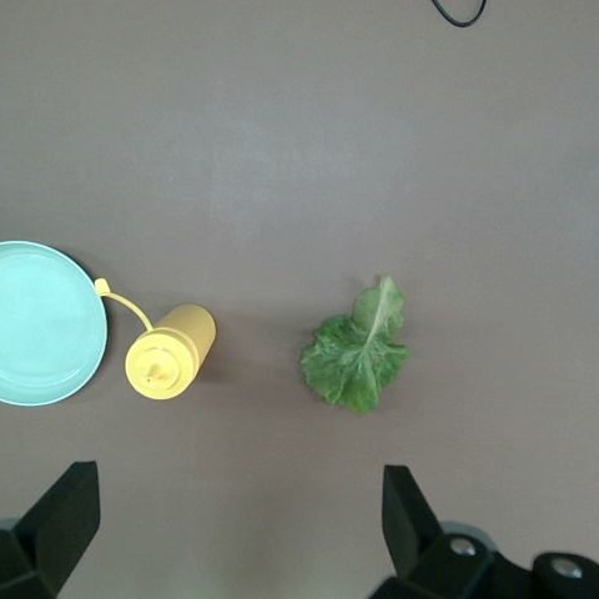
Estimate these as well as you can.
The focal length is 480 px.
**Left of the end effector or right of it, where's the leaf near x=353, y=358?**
In this image, the leaf near x=353, y=358 sits on the gripper's right.

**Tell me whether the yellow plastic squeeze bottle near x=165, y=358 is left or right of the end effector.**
From the hand's current position, the yellow plastic squeeze bottle near x=165, y=358 is to the left.

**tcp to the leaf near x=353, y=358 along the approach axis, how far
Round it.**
Moving straight along its axis, the tool tip reaches the level of the leaf near x=353, y=358 after 41 cm.

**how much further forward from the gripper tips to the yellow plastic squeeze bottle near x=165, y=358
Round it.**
Along the tool axis, the yellow plastic squeeze bottle near x=165, y=358 sits beyond the tool tip by 26 cm.

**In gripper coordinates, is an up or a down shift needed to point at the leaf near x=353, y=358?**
To aim directly at the leaf near x=353, y=358, the end effector must shift, in its own frame, down.

